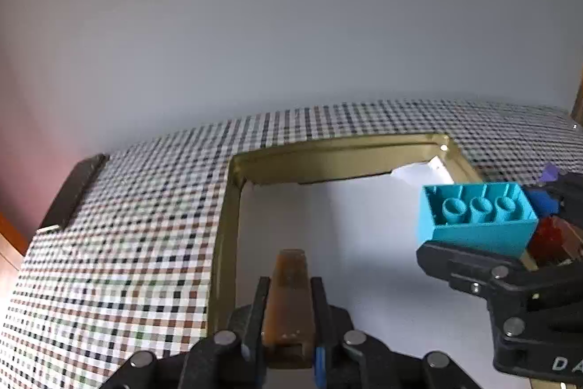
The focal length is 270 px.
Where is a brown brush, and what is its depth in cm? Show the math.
Position in the image: (290, 299)
Opposite edges: (266, 308), (312, 308)
Apparent span = 312 - 266 = 46 px
True span ≈ 1.7 cm
Distance from the camera = focal length × true span / apparent span = 270 × 1.7 / 46 = 10.0 cm
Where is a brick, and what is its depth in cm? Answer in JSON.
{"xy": [474, 216], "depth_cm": 12.2}
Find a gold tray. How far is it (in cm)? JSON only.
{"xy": [226, 225], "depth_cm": 19.0}
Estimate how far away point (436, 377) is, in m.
0.058
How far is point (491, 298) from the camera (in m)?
0.079
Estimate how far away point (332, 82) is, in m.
0.341
